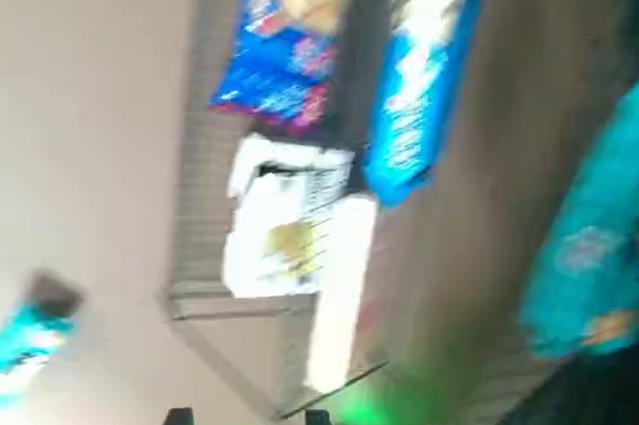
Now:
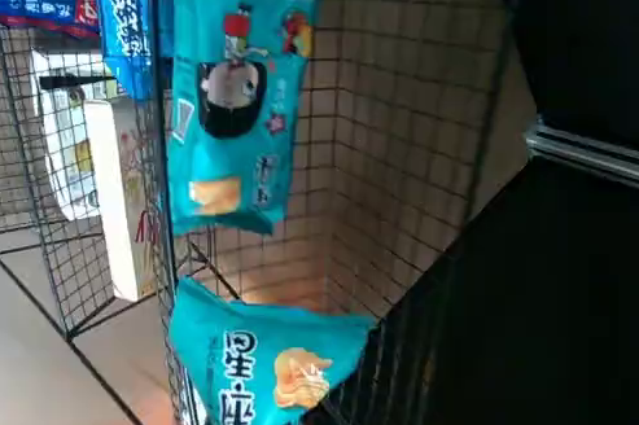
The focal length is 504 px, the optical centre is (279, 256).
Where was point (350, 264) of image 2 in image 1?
[458, 378]
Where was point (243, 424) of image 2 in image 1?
moved
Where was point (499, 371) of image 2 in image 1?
out of view
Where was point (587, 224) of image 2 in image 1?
out of view
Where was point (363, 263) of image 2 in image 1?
[470, 379]
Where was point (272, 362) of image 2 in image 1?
moved
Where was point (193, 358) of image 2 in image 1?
moved
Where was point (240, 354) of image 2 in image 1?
moved
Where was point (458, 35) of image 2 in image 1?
hidden
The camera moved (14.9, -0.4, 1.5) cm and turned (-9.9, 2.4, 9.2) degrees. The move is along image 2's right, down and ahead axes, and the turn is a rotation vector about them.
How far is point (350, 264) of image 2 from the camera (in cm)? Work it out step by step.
Same point in image 1: (458, 378)
Lens distortion: small
Corrected for the turn = (458, 378) rotated by (9.9, -2.4, -9.2) degrees = (441, 261)
Disparity in x = 441 - 350 = 91 px
Pixels from centre = 441 - 279 = 162 px
Depth = (focal length × move right - pixels from centre × move ahead) / disparity = (504 × 14.9 - 162 × 1.5) / 91 = (7509.6 - 243) / 91 = 7266.6 / 91 = 79.9 cm
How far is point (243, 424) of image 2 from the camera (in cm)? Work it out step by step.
Same point in image 1: it moved, so can't triangulate
Depth by eye ≈ 12.8 cm
